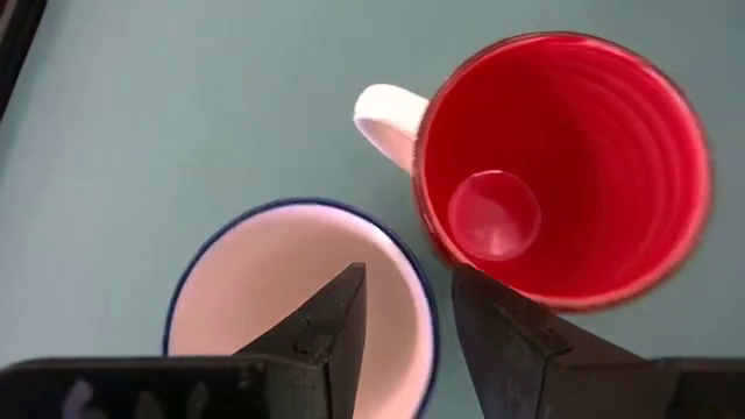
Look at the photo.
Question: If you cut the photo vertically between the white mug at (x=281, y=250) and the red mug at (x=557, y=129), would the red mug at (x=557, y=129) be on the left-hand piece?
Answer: No.

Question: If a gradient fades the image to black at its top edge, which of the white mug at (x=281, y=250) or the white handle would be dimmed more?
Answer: The white handle.

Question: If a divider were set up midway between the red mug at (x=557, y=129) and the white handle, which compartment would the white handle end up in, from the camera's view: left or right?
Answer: Left.

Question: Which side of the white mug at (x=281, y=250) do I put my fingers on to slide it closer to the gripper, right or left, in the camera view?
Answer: Left.

